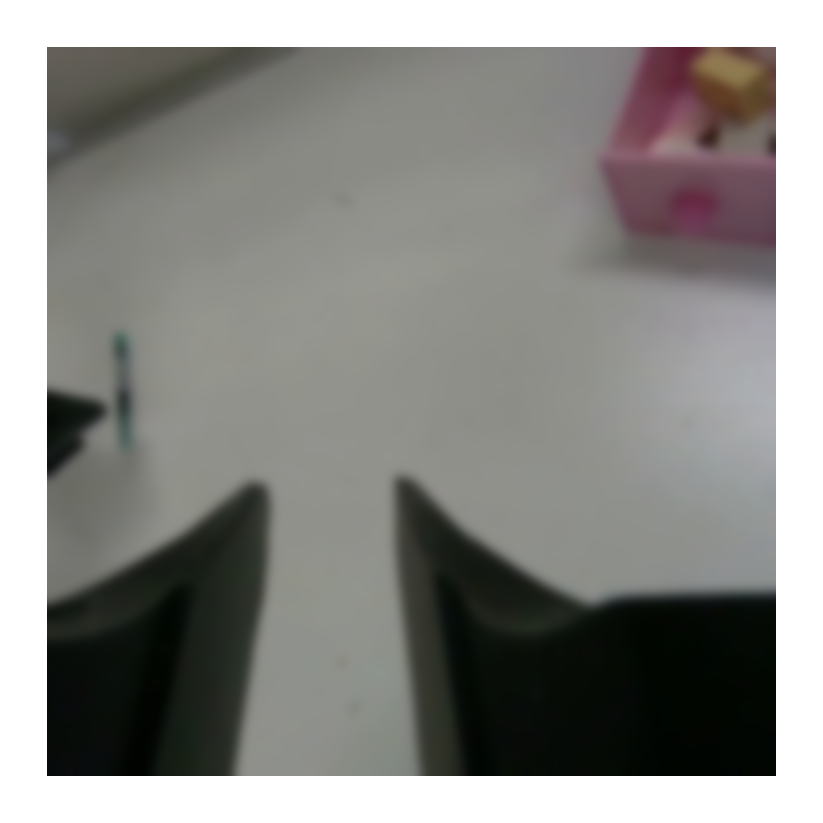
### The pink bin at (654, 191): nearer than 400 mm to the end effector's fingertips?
yes

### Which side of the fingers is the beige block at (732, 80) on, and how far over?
170 mm to the right

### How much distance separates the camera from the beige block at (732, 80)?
255 mm

